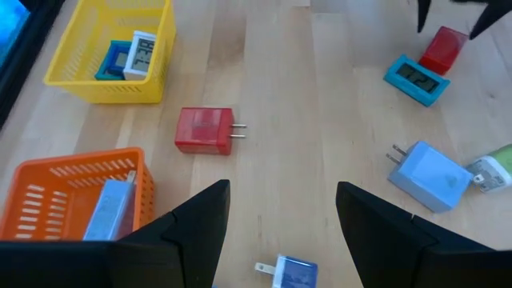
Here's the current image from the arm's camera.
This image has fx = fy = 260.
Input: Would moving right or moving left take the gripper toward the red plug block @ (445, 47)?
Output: Right.
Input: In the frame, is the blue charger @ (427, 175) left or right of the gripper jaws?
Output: Right.
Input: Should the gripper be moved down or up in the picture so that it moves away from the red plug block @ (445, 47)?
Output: Down.
